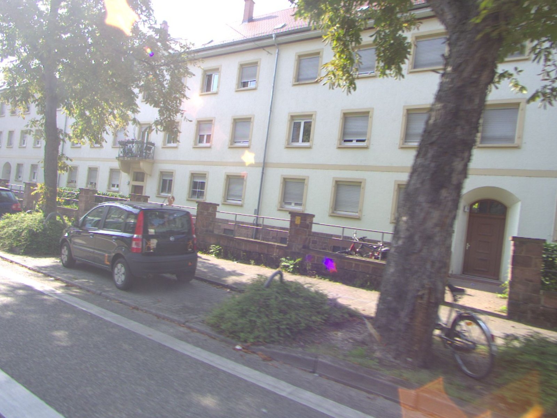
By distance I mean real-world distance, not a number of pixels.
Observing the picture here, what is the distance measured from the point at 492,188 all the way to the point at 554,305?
6847 millimetres

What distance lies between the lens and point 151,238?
20.2ft

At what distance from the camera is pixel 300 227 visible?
31.3ft

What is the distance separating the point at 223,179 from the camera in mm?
18920

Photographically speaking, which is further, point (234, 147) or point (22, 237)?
point (234, 147)

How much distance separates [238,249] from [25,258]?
5.37 meters

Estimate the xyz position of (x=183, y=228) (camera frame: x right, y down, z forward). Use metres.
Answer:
(-1.93, 0.38, 6.91)

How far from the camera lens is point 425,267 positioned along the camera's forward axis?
389 cm

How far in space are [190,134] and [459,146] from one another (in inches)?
727

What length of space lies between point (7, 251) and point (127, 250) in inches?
180

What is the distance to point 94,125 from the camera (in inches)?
468

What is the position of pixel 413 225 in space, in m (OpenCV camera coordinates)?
(1.56, 0.19, 4.00)

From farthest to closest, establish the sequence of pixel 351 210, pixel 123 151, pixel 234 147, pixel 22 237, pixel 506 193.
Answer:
pixel 123 151 → pixel 234 147 → pixel 351 210 → pixel 506 193 → pixel 22 237

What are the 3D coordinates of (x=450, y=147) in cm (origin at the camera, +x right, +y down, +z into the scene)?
(194, -66, 390)

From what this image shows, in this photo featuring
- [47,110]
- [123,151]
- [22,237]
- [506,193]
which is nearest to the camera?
[22,237]

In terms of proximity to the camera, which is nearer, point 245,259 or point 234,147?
point 245,259

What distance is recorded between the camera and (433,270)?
3899mm

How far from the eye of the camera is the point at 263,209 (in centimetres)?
1744

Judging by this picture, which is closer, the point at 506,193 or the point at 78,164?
the point at 506,193

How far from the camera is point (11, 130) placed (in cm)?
3300

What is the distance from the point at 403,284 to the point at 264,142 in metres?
14.5

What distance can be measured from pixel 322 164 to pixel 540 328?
10.8m

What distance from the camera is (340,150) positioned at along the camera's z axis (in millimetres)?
15599
